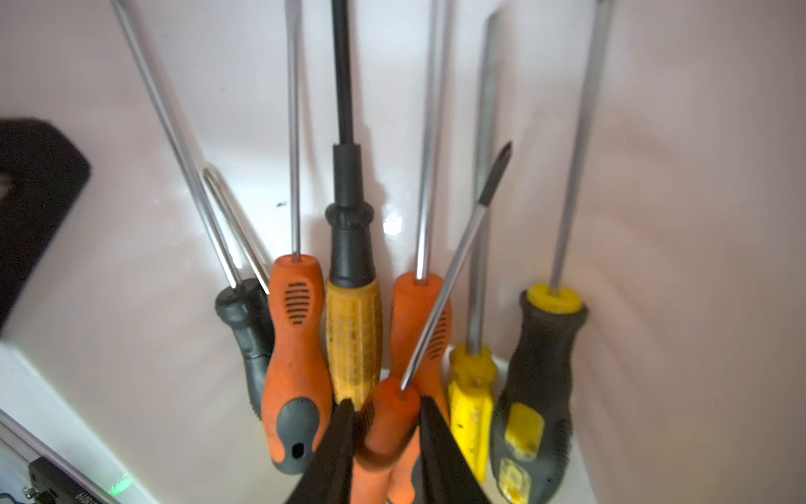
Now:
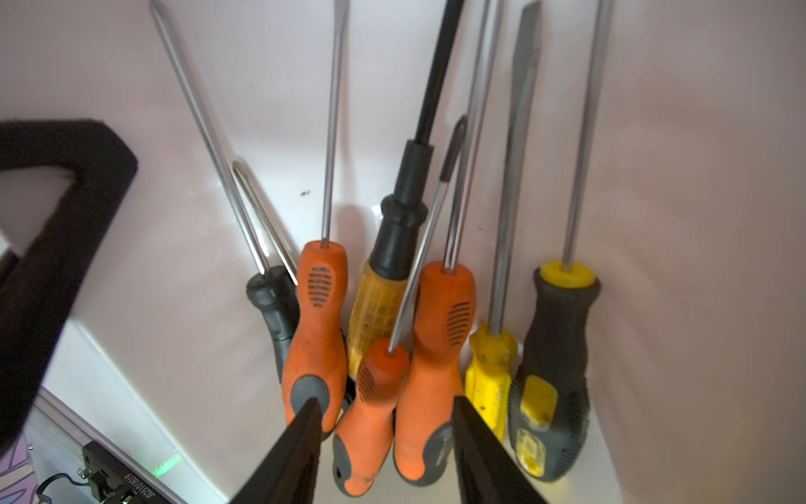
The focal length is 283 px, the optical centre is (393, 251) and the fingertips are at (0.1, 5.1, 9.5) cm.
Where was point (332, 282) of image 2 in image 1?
[310, 296]
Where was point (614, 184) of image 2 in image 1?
[598, 208]
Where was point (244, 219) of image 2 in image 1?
[214, 229]
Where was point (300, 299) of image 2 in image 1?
[275, 314]
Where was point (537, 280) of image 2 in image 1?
[524, 303]
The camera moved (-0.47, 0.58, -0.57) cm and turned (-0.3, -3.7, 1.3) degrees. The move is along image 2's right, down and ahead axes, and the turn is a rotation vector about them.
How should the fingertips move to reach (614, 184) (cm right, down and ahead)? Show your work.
Same point in image 1: (598, 208)
Lens distortion: small, but non-square pixels can throw off triangulation
Depth ≈ 8.3 cm
Right of the camera = (x − centre x) × depth ÷ focal length = (614 − 393) × 8.3 ÷ 283 = 6.5 cm
Down from the camera = (y − centre y) × depth ÷ focal length = (184 − 251) × 8.3 ÷ 283 = -2.0 cm
Offset = (right, down, depth) − fingertips = (6.5, -2.0, 8.3) − (0.1, 5.1, 9.5) = (6.4, -7.1, -1.2) cm
Would closing now pinch that exact spot? no
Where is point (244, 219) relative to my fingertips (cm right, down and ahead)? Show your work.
Same point in image 1: (214, 229)
Lens distortion: small
With the camera's turn undone = (214, 229) rotated by (0.3, 3.7, -1.3) degrees = (238, 232)
Parallax in y = 232 − 219 = 13 px
Pixels from centre = 232 − 251 = -19 px
Depth = (focal length × move down − pixels from centre × move ahead) ÷ parallax = (283 × 0.58 − (-19) × (-0.57)) ÷ 13 = (164.14 − 10.83) ÷ 13 = 153.31 ÷ 13 = 11.8 cm
Right of the camera = (x − centre x) × depth ÷ focal length = (244 − 393) × 11.8 ÷ 283 = -6.2 cm
Down from the camera = (y − centre y) × depth ÷ focal length = (219 − 251) × 11.8 ÷ 283 = -1.3 cm
Offset = (right, down, depth) − fingertips = (-6.2, -1.3, 11.8) − (0.1, 5.1, 9.5) = (-6.3, -6.4, 2.3) cm
Would closing now pinch that exact spot? no
